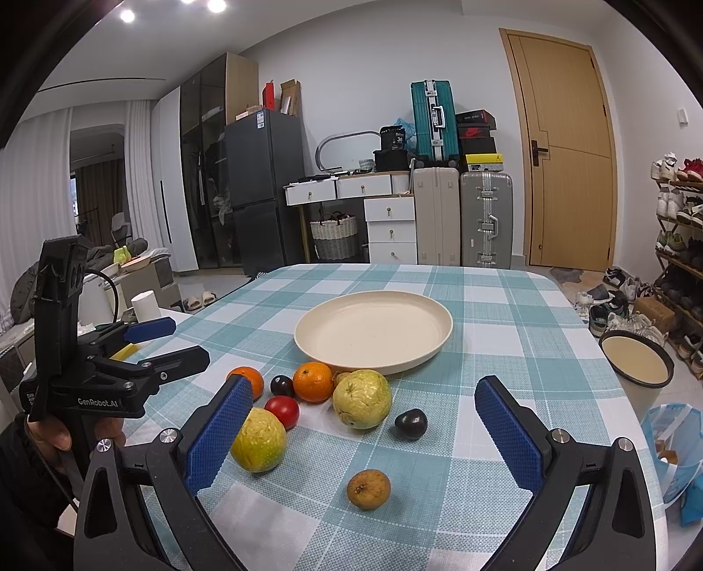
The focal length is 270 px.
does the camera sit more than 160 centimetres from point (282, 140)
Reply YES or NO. YES
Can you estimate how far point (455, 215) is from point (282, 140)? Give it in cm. Approx. 178 centimetres
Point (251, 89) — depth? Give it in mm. Approx. 2173 millimetres
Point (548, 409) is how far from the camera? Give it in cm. Approx. 20 centimetres
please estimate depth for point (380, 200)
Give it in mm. Approx. 2197 millimetres
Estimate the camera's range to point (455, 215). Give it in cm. Approx. 212 centimetres
